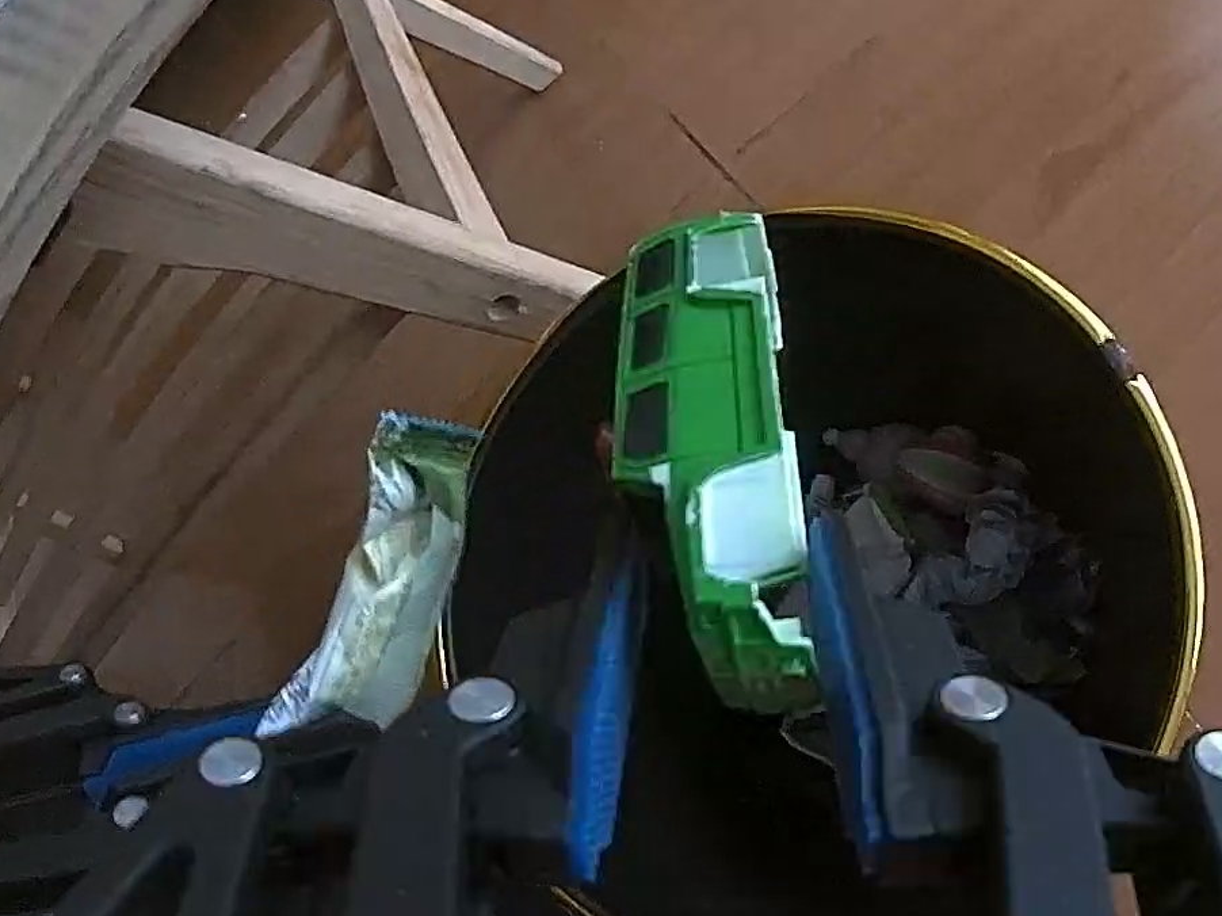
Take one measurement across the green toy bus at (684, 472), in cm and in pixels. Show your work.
Real size ~ 2.4 cm
Opposite edges: (616, 481), (797, 458)
Size in pixels = sqrt((797 - 616)**2 + (481 - 458)**2) = 182 px
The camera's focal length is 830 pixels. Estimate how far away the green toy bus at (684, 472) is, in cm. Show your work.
Distance = focal length * real size / size in pixels = 830 * 2.4 / 182 = 10.9 cm
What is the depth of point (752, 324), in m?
0.12
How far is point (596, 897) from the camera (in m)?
0.20
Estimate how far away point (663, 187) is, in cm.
65.0
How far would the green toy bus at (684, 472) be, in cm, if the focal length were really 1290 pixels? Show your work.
Distance = focal length * real size / size in pixels = 1290 * 2.4 / 182 = 17.0 cm
